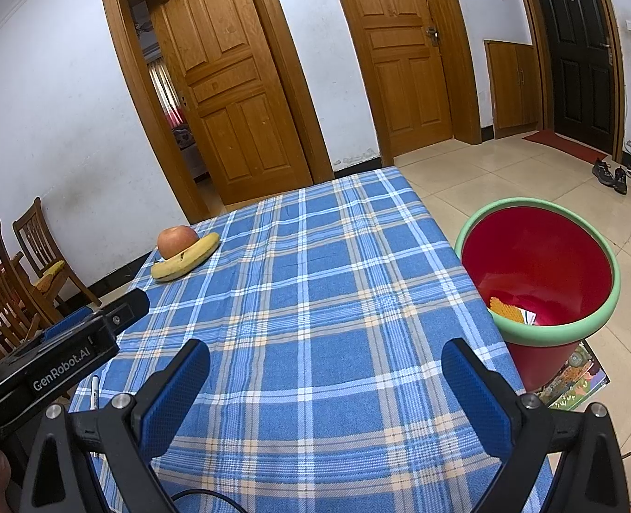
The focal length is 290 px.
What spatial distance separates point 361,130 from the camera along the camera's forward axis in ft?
5.54

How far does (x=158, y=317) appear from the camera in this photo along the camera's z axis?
1.193 ft

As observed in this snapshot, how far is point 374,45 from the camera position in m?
1.56

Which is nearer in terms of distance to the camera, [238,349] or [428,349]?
[428,349]

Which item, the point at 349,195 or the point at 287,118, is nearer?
the point at 349,195

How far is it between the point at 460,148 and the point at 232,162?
1767mm

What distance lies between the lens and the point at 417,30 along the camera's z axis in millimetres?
1549

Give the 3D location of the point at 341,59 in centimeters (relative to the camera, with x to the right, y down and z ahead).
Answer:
(14.7, -118.1, 140.6)

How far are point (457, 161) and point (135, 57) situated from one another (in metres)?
2.18

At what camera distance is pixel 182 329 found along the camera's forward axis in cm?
32.9

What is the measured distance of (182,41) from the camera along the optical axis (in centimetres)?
141.1

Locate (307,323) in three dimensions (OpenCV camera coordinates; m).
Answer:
(-0.008, 0.068, 0.284)

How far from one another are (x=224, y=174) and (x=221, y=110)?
0.51m

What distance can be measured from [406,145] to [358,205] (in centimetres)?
190.7

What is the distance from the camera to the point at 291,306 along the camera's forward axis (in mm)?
310

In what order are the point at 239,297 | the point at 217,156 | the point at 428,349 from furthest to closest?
the point at 217,156 → the point at 239,297 → the point at 428,349

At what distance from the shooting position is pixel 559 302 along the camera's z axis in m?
0.36

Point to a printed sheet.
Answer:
(574, 379)
